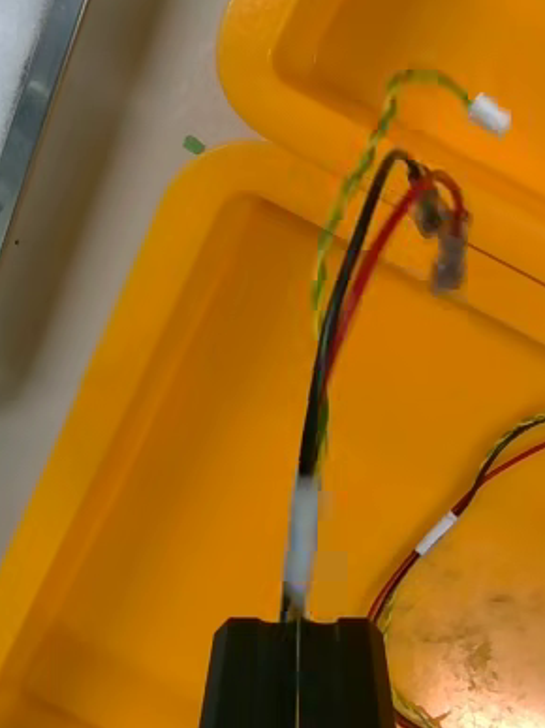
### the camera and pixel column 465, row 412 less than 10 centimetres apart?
No

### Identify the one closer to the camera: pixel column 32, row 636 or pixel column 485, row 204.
pixel column 485, row 204

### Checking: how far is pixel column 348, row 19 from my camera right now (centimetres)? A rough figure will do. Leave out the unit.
24

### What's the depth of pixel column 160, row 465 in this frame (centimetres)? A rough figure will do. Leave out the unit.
31

